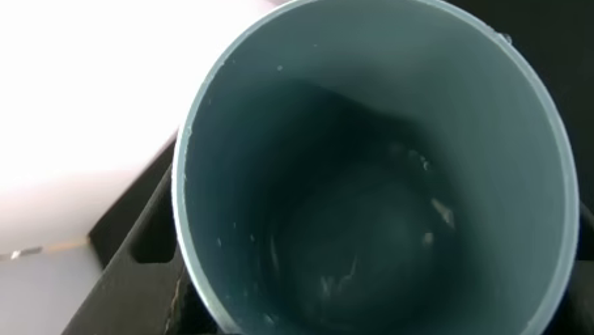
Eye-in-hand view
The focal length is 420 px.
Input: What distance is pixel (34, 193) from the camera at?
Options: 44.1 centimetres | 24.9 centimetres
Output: 44.1 centimetres
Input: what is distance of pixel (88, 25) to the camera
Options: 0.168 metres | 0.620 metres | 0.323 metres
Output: 0.323 metres
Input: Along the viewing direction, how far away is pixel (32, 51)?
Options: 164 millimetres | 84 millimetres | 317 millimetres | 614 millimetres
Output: 317 millimetres
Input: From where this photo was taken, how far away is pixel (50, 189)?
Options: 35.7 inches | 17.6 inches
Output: 17.6 inches
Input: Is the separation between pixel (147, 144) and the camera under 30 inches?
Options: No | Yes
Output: Yes
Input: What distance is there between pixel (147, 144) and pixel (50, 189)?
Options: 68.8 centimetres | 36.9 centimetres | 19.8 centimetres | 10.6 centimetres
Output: 10.6 centimetres
